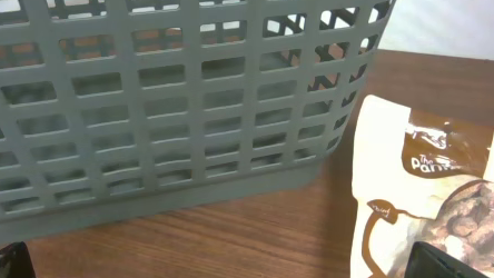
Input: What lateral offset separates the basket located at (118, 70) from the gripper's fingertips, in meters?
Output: 0.057 meters to the left.
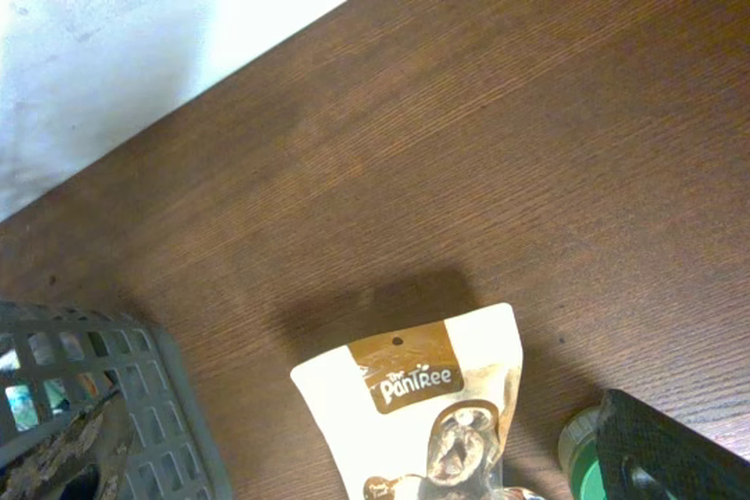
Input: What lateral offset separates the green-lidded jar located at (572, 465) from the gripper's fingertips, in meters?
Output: 0.125 meters to the right.
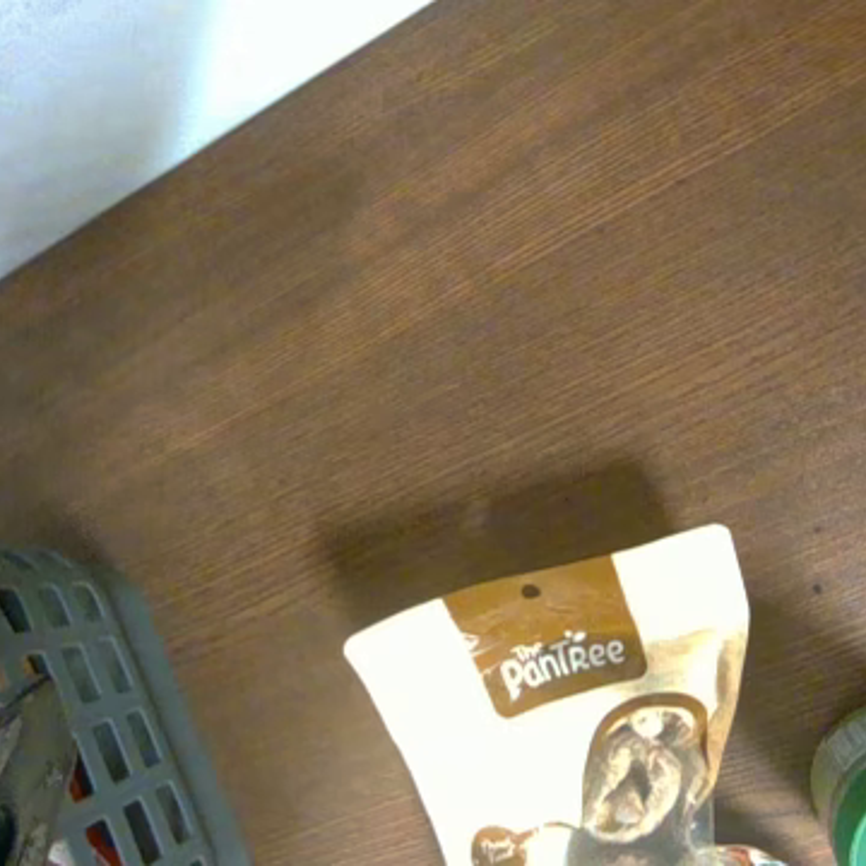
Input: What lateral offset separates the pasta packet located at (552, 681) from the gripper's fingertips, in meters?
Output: 0.029 meters to the right.
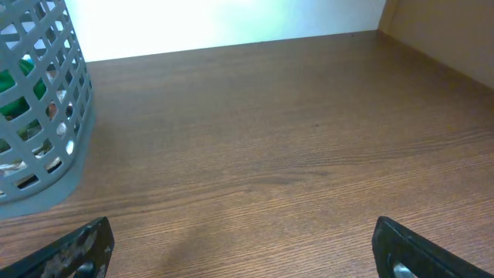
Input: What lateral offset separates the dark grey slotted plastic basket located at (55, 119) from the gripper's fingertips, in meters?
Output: 0.190 meters to the left.
